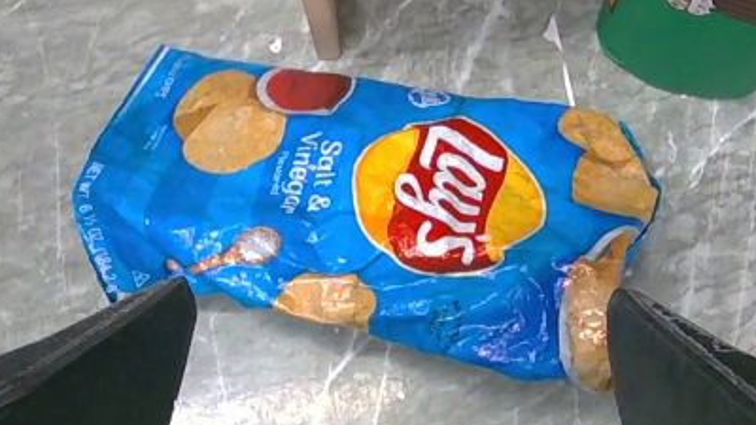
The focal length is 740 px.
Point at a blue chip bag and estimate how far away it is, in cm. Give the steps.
Position in the image: (469, 229)
Edges: (91, 154), (629, 258)
Apparent size = sqrt((629 - 91)^2 + (258 - 154)^2) = 548 px
Physical size: about 27.8 cm
Distance = focal length * physical size / apparent size = 740 * 27.8 / 548 = 37.5 cm
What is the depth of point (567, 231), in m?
0.354
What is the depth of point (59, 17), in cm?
48.4
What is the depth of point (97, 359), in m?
0.108
